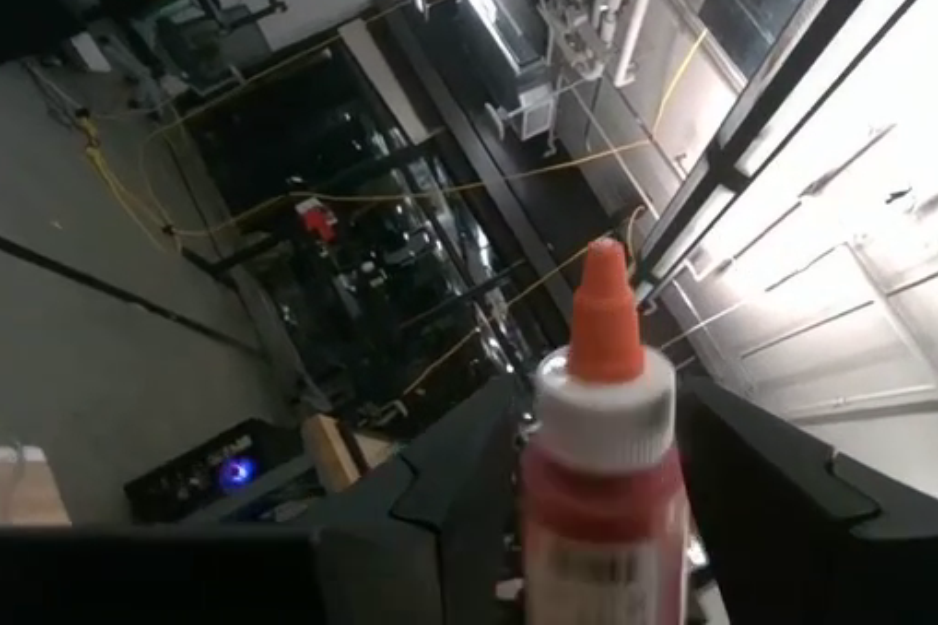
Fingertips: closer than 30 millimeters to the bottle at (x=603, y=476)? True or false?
true

